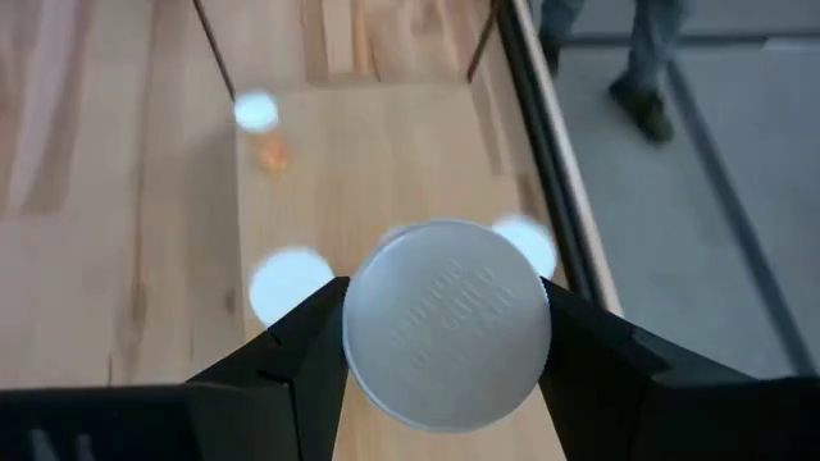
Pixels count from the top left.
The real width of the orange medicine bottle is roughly 2.4cm.
